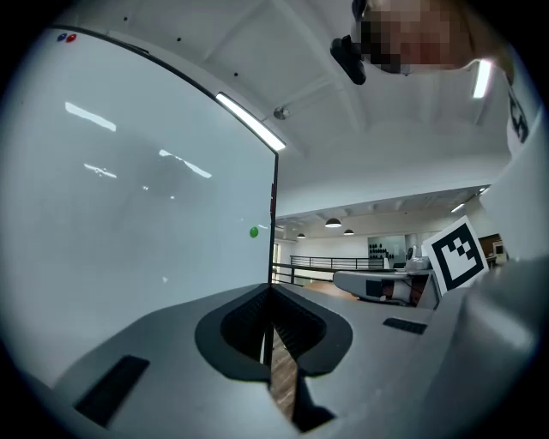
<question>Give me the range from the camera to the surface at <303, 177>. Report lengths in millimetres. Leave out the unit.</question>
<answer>2984</answer>
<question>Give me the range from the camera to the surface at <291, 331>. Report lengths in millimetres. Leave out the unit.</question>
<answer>73</answer>
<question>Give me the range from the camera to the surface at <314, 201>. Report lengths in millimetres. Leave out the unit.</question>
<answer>2711</answer>
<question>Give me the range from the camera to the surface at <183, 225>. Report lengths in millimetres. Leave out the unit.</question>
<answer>224</answer>
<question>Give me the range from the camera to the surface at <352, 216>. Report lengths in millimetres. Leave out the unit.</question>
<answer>5307</answer>
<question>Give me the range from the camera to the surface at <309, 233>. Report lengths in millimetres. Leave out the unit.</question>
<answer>5589</answer>
